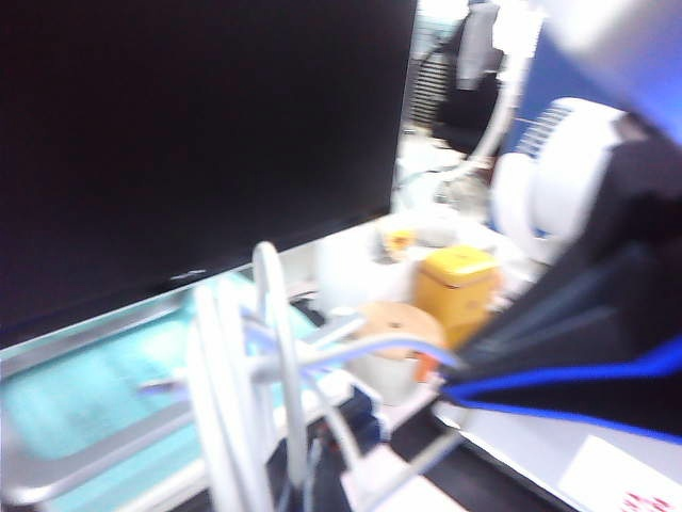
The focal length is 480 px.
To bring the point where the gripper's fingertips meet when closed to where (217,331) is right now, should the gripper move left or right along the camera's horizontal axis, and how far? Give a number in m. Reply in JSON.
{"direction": "left", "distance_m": 0.018}

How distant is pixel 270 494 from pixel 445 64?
4035 millimetres

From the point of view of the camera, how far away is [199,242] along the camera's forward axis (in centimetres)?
36.3

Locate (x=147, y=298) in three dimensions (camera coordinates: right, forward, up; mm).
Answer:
(-145, 348, -29)

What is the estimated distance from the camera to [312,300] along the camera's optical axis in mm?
707

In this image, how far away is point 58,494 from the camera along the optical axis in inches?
11.61

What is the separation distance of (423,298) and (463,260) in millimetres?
65

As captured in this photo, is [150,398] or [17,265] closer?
[17,265]

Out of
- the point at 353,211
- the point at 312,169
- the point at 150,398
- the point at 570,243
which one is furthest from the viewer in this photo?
the point at 353,211

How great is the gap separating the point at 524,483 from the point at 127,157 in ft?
1.39

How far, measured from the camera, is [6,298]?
0.28 m

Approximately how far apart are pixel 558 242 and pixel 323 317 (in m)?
0.37

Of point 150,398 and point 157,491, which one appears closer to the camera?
point 157,491

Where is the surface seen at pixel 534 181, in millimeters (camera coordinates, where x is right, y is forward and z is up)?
(262, 691, 108)

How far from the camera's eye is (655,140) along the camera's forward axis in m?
0.12

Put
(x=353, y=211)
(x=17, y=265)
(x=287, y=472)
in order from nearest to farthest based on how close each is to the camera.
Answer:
(x=287, y=472), (x=17, y=265), (x=353, y=211)

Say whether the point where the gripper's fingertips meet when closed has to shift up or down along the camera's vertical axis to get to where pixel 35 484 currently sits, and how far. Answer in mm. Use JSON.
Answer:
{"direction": "down", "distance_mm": 100}

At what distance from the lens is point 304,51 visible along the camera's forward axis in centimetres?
36.9

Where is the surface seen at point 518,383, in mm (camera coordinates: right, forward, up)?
(45, 130, -34)

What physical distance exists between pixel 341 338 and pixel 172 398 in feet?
0.55

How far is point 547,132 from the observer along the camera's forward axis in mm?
699

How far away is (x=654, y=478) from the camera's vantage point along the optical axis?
45.1cm

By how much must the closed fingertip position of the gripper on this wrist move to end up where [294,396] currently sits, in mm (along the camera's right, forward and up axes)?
(-3, 10, 8)

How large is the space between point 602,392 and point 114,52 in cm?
28.7

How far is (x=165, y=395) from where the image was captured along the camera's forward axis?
377mm

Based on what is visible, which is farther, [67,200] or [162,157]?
[162,157]

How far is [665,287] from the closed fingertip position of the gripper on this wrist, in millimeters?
81
